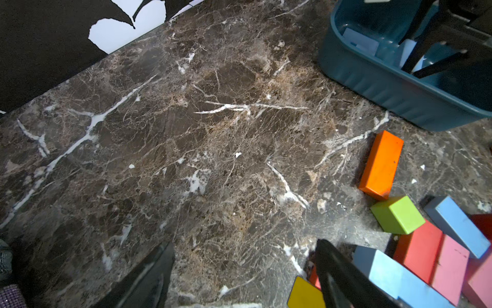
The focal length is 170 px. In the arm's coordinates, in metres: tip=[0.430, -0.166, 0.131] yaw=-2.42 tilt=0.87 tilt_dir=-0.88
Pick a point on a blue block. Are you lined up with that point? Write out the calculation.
Blue block: pixel (383, 271)
Going straight down, the gripper lands at: (238, 236)
Gap right in the picture ≈ 0.142 m
Gap up in the picture ≈ -0.029 m
Picture right, in the arm's axes = (cos(yaw), sin(yaw)) = (cos(-2.42), sin(-2.42)) = (-0.751, -0.661)
Picture up, in the arm's axes = (-sin(yaw), cos(yaw)) = (0.661, -0.751)
Move = gap right * picture right + gap up * picture up = 0.142 * (-0.751, -0.661) + (-0.029) * (0.661, -0.751) = (-0.126, -0.072) m
Target = tip + move = (0.430, -0.166) + (-0.126, -0.072) = (0.304, -0.238) m
Distance to move = sqrt((-0.126)^2 + (-0.072)^2) = 0.145 m
Lined up (within 0.02 m)? 0.145 >= 0.02, so no
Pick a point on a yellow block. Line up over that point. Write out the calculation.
Yellow block: pixel (306, 296)
Going straight down, the gripper lands at: (238, 236)
Gap right in the picture ≈ 0.069 m
Gap up in the picture ≈ -0.052 m
Picture right, in the arm's axes = (cos(yaw), sin(yaw)) = (cos(-2.42), sin(-2.42)) = (-0.751, -0.661)
Picture up, in the arm's axes = (-sin(yaw), cos(yaw)) = (0.661, -0.751)
Move = gap right * picture right + gap up * picture up = 0.069 * (-0.751, -0.661) + (-0.052) * (0.661, -0.751) = (-0.086, -0.007) m
Target = tip + move = (0.430, -0.166) + (-0.086, -0.007) = (0.344, -0.173) m
Distance to move = sqrt((-0.086)^2 + (-0.007)^2) = 0.086 m
Lined up before moving (within 0.02 m)? 0.086 >= 0.02, so no
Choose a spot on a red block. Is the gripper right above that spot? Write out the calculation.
Red block: pixel (416, 253)
Going straight down, the gripper lands at: (238, 236)
Gap right in the picture ≈ 0.195 m
Gap up in the picture ≈ -0.017 m
Picture right, in the arm's axes = (cos(yaw), sin(yaw)) = (cos(-2.42), sin(-2.42)) = (-0.751, -0.661)
Picture up, in the arm's axes = (-sin(yaw), cos(yaw)) = (0.661, -0.751)
Move = gap right * picture right + gap up * picture up = 0.195 * (-0.751, -0.661) + (-0.017) * (0.661, -0.751) = (-0.158, -0.116) m
Target = tip + move = (0.430, -0.166) + (-0.158, -0.116) = (0.272, -0.282) m
Distance to move = sqrt((-0.158)^2 + (-0.116)^2) = 0.196 m
Lined up (within 0.02 m)? 0.196 >= 0.02, so no
